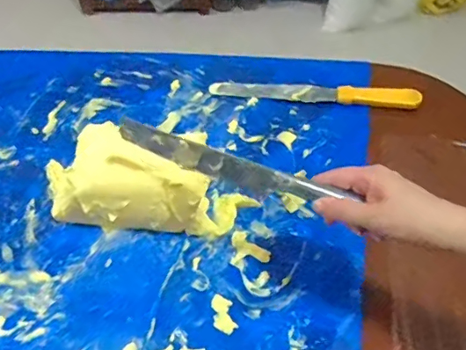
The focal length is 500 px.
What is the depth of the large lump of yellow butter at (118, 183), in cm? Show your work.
Edges: (45, 170), (208, 202)
True span ≈ 19.9 cm
Span in the image = √((208 - 45)² + (202 - 170)²) = 166 px
Distance = focal length · true span / span in the image = 500 · 19.9 / 166 = 59.9 cm
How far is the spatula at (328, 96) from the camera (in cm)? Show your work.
Edges: (209, 90), (423, 99)
True span ≈ 33.8 cm
Span in the image = √((423 - 209)² + (99 - 90)²) = 214 px
Distance = focal length · true span / span in the image = 500 · 33.8 / 214 = 79.0 cm
